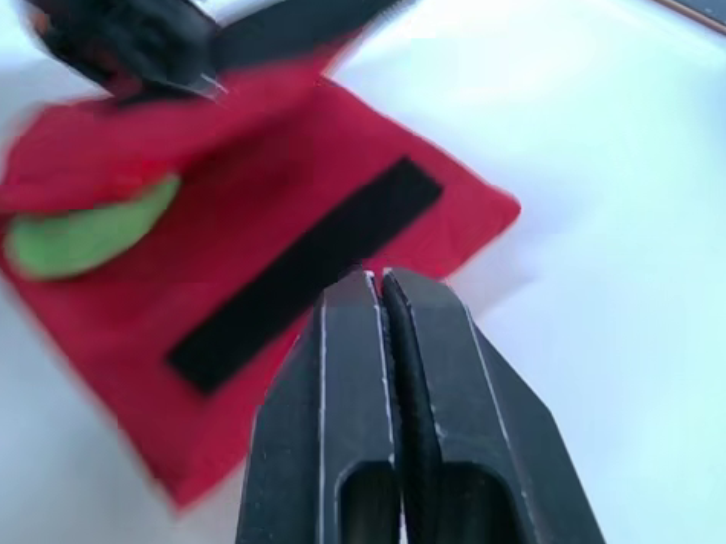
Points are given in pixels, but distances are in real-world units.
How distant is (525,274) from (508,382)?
22.2cm

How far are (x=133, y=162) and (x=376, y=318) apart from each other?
14.0 cm

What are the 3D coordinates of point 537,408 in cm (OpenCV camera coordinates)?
(1.9, 1.5, 6.7)

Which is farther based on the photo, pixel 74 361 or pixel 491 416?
pixel 74 361

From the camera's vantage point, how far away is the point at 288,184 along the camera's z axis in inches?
9.95

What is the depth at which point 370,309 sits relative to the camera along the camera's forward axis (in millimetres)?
77

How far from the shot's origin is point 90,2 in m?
0.207

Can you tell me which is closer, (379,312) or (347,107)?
(379,312)

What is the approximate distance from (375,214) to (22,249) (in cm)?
14.0

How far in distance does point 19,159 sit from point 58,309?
2.32 inches

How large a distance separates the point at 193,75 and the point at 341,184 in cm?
8.4

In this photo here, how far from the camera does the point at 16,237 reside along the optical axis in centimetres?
22.4

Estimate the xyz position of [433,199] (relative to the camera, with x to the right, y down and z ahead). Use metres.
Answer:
(0.029, -0.031, 0.254)

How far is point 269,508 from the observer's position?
0.057 meters

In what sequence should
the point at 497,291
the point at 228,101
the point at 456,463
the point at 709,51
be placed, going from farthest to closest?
the point at 709,51, the point at 497,291, the point at 228,101, the point at 456,463

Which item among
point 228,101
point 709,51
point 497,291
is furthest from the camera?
point 709,51

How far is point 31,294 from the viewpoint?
0.224m

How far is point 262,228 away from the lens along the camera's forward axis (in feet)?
0.787

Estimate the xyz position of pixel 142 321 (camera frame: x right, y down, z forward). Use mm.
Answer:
(-81, 18, 215)

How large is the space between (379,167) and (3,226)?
0.159m

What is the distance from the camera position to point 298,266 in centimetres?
23.1

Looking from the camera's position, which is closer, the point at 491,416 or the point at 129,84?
the point at 491,416

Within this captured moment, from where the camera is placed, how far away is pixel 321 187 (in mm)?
253
